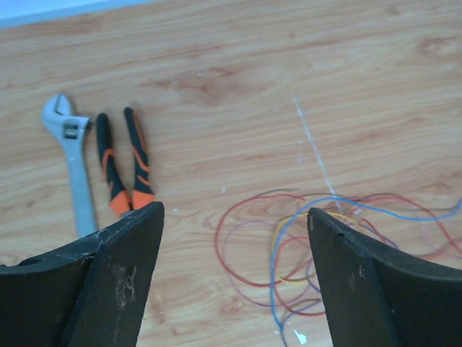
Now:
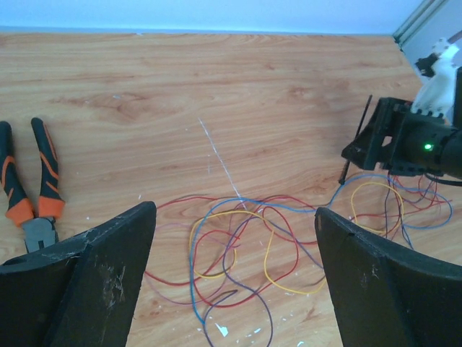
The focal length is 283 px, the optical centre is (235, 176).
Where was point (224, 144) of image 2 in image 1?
[321, 127]
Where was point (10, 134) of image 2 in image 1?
[108, 125]
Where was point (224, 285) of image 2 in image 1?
[307, 292]
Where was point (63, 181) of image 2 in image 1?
[153, 171]
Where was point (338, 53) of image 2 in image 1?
out of view
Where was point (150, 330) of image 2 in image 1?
[229, 324]
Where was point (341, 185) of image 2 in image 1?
out of view
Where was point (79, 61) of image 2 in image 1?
[165, 34]
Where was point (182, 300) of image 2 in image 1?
[261, 301]
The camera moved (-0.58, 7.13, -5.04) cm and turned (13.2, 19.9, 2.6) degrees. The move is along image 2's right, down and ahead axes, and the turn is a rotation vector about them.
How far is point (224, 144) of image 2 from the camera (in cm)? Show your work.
Same point in image 1: (321, 127)
Lens distortion: small
Without the rotation = (321, 127) rotated by (-13.2, -19.9, -2.6) degrees = (219, 193)
Parallax in y = 193 − 144 = 49 px
Pixels from centre = 193 − 176 = 17 px
Depth = (focal length × move down − pixels from centre × move ahead) / parallax = (283 × 7.13 − 17 × (-5.04)) / 49 = (2017.79 − (-85.68)) / 49 = 2103.47 / 49 = 42.9 cm
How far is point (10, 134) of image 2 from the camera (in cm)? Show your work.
Same point in image 1: (108, 125)
Lens distortion: small
Without the rotation = (108, 125) rotated by (-13.2, -19.9, -2.6) degrees = (-37, 197)
Parallax in y = 197 − 134 = 63 px
Pixels from centre = 197 − 176 = 21 px
Depth = (focal length × move down − pixels from centre × move ahead) / parallax = (283 × 7.13 − 21 × (-5.04)) / 63 = (2017.79 − (-105.84)) / 63 = 2123.63 / 63 = 33.7 cm
